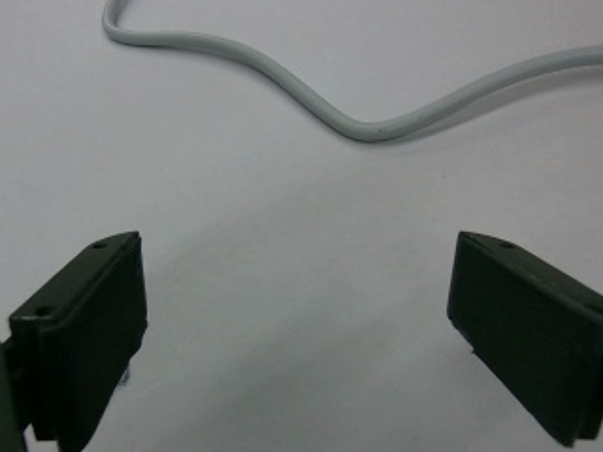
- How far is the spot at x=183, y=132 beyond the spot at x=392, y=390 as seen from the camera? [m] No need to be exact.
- Approx. 0.06 m.
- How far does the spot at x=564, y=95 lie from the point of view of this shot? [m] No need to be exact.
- Approx. 0.18 m.
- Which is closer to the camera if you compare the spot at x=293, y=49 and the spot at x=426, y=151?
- The spot at x=426, y=151.
